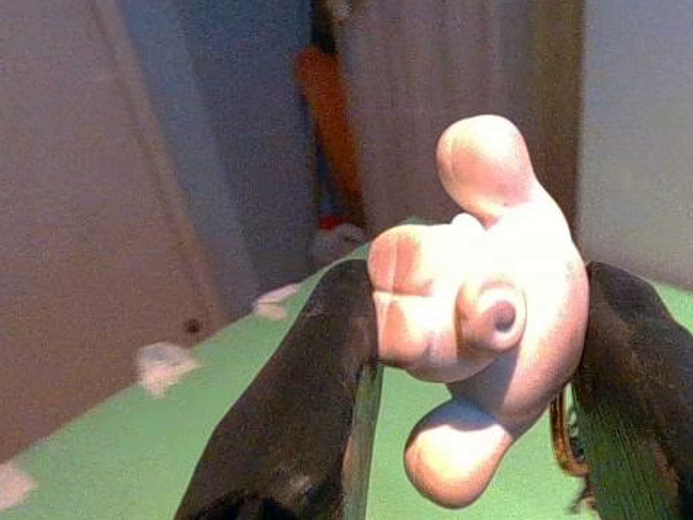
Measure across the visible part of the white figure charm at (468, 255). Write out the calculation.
Real size ≈ 5.0 cm
Edges: (440, 136), (513, 442)
Size in pixels = √((513 − 440)² + (442 − 136)²) = 315 px
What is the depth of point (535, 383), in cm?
8.6
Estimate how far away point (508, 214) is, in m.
0.09
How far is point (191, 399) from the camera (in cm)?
49.0
